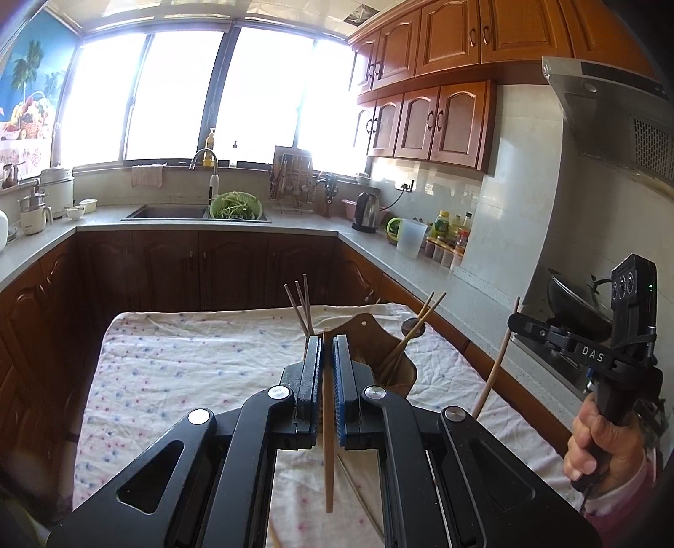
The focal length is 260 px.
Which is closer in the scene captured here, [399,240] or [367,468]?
[367,468]

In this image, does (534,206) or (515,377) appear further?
(534,206)

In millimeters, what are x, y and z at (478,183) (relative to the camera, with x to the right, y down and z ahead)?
(787, -478, 1099)

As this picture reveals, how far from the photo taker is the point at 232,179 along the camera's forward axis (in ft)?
5.071

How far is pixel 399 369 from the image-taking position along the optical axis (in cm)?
34.5

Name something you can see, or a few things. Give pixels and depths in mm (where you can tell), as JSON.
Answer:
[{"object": "white jug", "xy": [411, 238], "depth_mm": 1129}, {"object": "wooden utensil holder", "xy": [396, 371], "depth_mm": 349}, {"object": "electric kettle", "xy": [367, 212], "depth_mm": 1443}, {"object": "sink", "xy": [169, 212]}]

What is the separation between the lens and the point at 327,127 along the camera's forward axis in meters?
1.806

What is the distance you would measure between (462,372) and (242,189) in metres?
1.591

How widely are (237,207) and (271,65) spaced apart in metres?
1.196

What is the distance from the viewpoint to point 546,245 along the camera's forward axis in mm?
638

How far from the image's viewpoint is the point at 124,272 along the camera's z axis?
1.025 meters

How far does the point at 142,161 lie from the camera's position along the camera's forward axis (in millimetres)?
1387

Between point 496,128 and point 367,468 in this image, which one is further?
point 496,128

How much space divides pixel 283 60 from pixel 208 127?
784mm

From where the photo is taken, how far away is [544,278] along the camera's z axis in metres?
0.676

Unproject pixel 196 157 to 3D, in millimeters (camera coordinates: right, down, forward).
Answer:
(-777, -724, 1324)

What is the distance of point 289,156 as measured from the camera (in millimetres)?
1481

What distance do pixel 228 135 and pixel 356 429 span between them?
1947 millimetres
